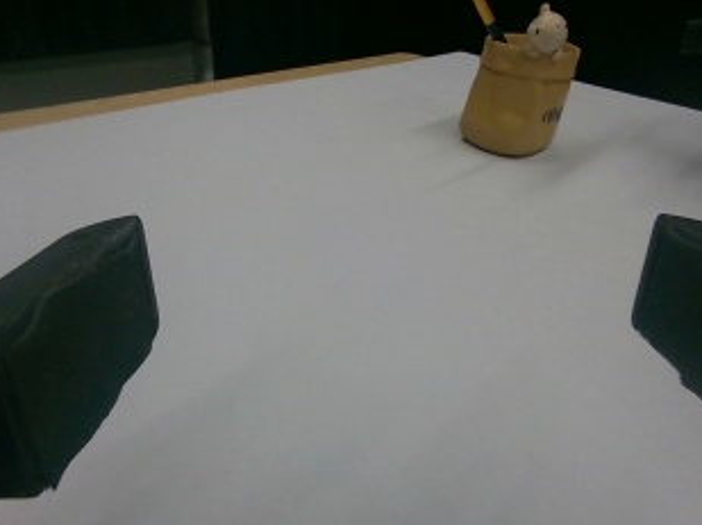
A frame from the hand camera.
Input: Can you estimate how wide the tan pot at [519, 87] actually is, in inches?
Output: 2.7 in
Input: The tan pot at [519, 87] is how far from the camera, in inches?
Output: 13.8 in
